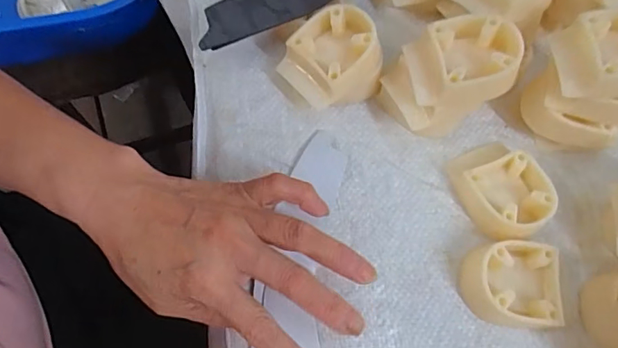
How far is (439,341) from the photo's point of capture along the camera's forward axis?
275 millimetres

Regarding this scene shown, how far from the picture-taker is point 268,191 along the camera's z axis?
0.851ft

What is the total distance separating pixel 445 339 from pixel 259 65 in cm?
21.1

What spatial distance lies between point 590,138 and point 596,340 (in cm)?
12.0

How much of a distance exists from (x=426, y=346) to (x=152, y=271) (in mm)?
159

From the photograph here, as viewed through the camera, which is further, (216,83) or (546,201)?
(216,83)

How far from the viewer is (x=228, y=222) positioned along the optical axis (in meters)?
0.241

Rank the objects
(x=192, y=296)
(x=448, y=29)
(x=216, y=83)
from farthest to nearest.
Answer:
(x=216, y=83) → (x=448, y=29) → (x=192, y=296)

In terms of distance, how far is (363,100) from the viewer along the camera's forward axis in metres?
0.326

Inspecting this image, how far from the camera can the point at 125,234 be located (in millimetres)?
240

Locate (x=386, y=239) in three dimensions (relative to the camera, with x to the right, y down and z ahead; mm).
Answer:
(47, 41, 294)

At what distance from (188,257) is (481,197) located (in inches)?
7.00

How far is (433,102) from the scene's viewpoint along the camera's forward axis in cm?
28.2

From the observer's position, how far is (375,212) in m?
0.300

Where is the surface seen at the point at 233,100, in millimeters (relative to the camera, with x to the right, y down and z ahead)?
(-51, -49, 317)

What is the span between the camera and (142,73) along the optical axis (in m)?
0.638

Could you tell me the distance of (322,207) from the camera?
0.269 metres

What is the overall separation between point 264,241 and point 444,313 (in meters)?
0.118

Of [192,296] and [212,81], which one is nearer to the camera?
[192,296]

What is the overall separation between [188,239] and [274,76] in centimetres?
13.8

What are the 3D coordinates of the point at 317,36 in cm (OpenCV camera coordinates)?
(0.5, -8.8, 30.6)

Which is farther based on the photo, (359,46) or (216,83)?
(216,83)

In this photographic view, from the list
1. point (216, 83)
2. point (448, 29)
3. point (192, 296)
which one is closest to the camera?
point (192, 296)
